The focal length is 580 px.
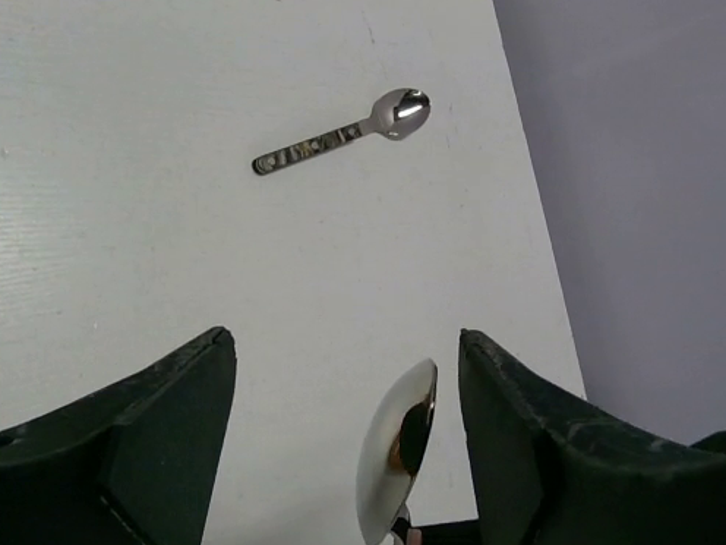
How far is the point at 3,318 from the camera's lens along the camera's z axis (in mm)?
276

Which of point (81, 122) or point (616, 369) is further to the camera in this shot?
point (616, 369)

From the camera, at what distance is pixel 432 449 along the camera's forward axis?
494 millimetres

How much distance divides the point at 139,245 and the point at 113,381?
79mm

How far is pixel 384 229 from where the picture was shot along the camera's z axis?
49.7 cm

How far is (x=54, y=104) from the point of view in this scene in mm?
312

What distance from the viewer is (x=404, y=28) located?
57.3cm

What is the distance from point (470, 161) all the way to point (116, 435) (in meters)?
0.579

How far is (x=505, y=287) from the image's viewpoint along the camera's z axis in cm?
63.2

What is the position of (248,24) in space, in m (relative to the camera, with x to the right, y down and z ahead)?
(-0.084, -0.183, 0.423)

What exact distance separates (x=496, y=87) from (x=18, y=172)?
0.560m

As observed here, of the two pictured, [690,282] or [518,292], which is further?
[690,282]

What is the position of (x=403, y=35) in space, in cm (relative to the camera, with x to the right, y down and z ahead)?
(4.0, -23.5, 57.1)

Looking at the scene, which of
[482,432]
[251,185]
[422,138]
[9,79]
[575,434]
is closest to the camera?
[575,434]

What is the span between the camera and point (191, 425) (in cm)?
11.6

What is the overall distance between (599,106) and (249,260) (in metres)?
0.551

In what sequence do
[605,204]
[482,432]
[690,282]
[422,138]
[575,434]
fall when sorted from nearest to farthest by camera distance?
1. [575,434]
2. [482,432]
3. [422,138]
4. [690,282]
5. [605,204]

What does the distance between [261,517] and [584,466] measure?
337 millimetres

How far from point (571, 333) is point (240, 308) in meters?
0.504

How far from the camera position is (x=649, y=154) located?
27.65 inches

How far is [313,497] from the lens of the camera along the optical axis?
0.393m

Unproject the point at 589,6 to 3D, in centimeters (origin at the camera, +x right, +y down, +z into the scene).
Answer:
(28.7, -33.7, 72.4)

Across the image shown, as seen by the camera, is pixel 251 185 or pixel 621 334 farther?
pixel 621 334
